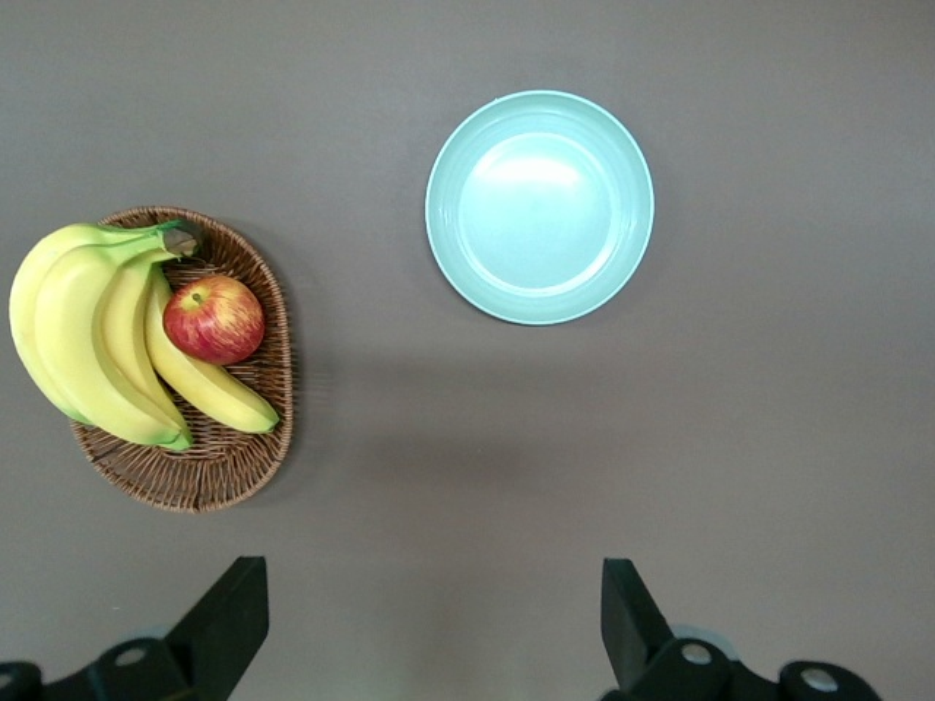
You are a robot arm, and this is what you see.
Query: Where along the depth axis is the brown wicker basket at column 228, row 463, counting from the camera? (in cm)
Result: Estimated at 54.2 cm.
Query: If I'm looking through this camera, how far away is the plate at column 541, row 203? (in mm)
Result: Close to 504 mm.
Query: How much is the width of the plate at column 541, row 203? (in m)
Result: 0.198 m wide.
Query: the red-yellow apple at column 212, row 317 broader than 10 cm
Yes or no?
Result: no
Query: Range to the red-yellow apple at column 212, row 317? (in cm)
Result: The red-yellow apple at column 212, row 317 sits about 45.5 cm away.
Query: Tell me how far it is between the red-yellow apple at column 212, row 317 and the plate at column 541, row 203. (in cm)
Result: Close to 29.5 cm.
